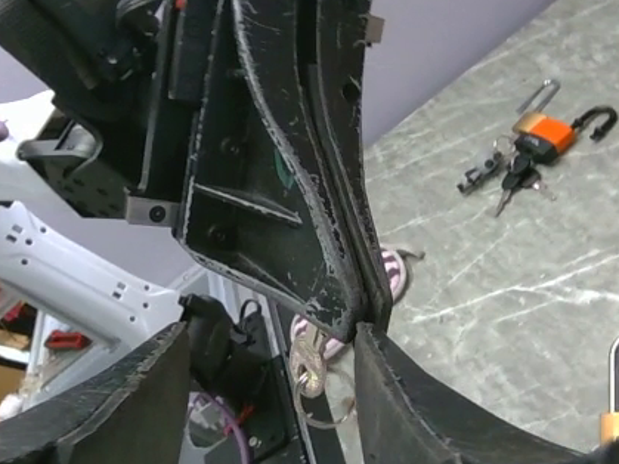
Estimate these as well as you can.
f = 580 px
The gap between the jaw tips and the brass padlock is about 14.1 inches.
